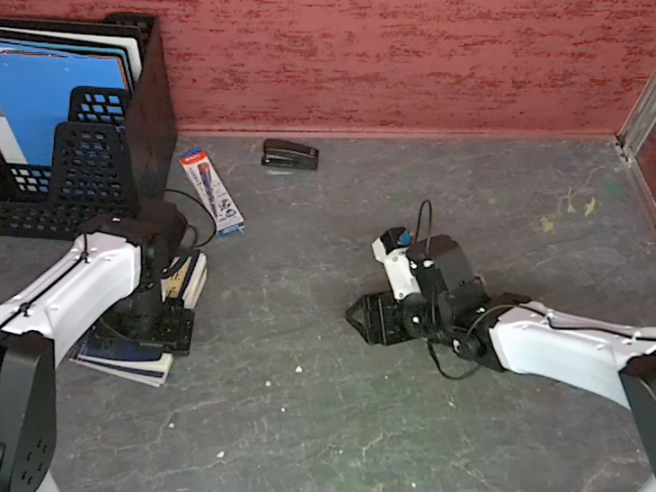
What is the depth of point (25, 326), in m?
0.503
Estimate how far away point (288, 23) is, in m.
1.067
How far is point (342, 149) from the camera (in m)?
1.216
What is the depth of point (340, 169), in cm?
119.1
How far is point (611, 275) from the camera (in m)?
1.049
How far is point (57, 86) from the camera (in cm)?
91.7
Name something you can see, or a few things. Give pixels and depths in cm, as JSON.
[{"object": "dark folders in organizer", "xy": [38, 33], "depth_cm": 93.4}, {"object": "blue folder in organizer", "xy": [23, 94], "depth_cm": 94.0}, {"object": "black mesh file organizer", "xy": [118, 145], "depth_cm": 87.5}]
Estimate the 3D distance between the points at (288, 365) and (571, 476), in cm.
40.3
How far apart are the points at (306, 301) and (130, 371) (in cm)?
28.3
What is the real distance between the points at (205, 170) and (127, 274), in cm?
53.5
